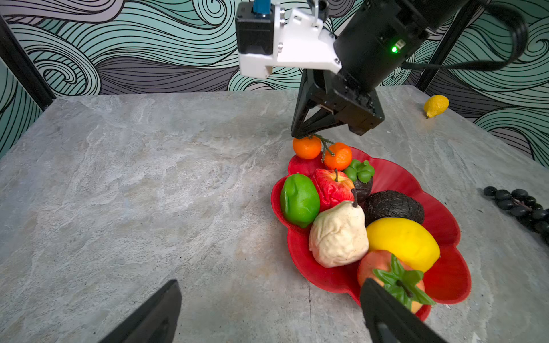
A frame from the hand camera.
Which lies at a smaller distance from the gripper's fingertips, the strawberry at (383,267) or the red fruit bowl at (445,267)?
strawberry
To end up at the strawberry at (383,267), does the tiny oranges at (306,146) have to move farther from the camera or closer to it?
closer
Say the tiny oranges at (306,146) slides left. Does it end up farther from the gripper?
No.
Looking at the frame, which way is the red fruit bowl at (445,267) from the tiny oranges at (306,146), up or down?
down
